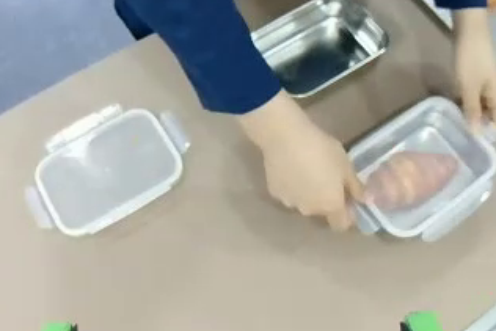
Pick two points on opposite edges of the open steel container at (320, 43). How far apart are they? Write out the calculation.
True span ~ 11.9 cm
Opposite edges: (302, 6), (342, 77)
Apparent span = sqrt((342 - 302)**2 + (77 - 6)**2) = 81 px
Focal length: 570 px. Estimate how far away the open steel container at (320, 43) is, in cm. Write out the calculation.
Depth = focal length * true span / apparent span = 570 * 11.9 / 81 = 83.7 cm
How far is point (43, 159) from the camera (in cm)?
76.3
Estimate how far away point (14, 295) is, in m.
0.69
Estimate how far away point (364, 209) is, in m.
0.69
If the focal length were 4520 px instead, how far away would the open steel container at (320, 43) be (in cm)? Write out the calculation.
Depth = focal length * true span / apparent span = 4520 * 11.9 / 81 = 664.0 cm
